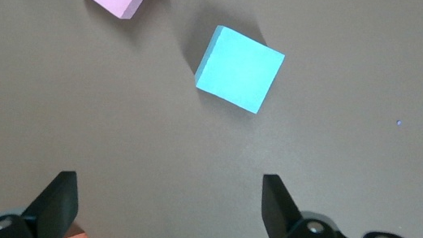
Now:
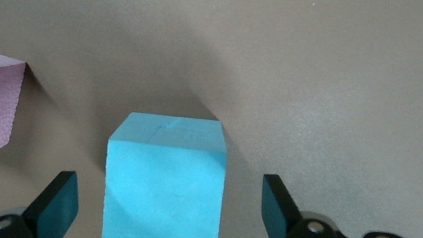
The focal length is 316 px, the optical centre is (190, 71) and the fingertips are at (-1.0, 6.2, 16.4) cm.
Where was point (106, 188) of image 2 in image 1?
[211, 55]
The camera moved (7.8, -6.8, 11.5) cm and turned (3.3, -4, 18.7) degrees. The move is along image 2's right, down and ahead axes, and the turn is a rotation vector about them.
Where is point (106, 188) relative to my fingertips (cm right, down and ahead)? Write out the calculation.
Match in image 1: (211, 55)
Lens distortion: small
Corrected for the turn = (211, 55) rotated by (-3.3, 4, -18.7) degrees = (230, 63)
Disparity in y = 63 - 188 = -125 px
Pixels from centre = 63 - 71 = -8 px
Depth = (focal length · move down - pixels from centre · move ahead) / disparity = (316 · (-6.8) - (-8) · 11.5) / (-125) = (-2148.8 - (-92)) / (-125) = -2056.8 / (-125) = 16.5 cm
Right of the camera = (x - centre x) · depth / focal length = (106 - 190) · 16.5 / 316 = -4.4 cm
Down from the camera = (y - centre y) · depth / focal length = (188 - 71) · 16.5 / 316 = 6.1 cm
Offset = (right, down, depth) - fingertips = (-4.4, 6.1, 16.5) - (-1.0, 6.2, 16.4) = (-3.4, -0.1, 0.1) cm
Between the fingers? maybe
